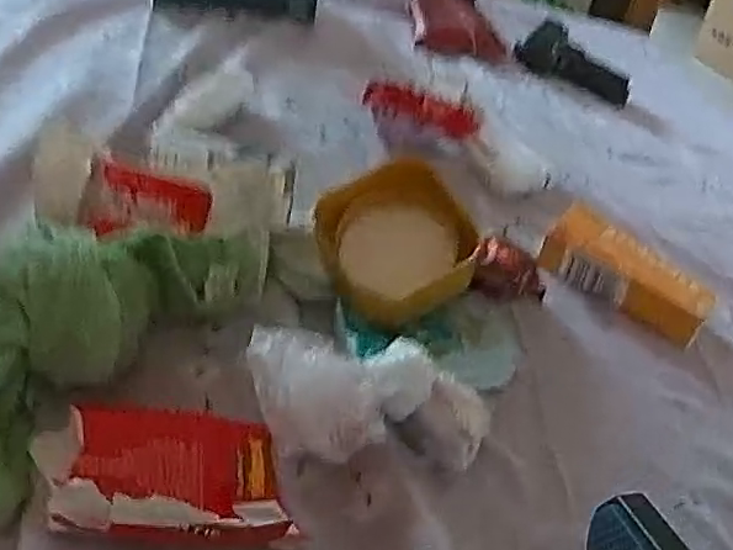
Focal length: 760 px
Query: Find a dark red packet. Give the pixel, then the depth in millimeters. Format: JSON
Result: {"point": [453, 21], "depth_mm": 661}
Query: Give the pixel coordinates of the yellow tub. Format: JSON
Result: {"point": [398, 243]}
Query: Give a pixel on a green cloth, and its distance along the optical axis in millimeters. Format: JSON
Result: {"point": [78, 311], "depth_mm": 273}
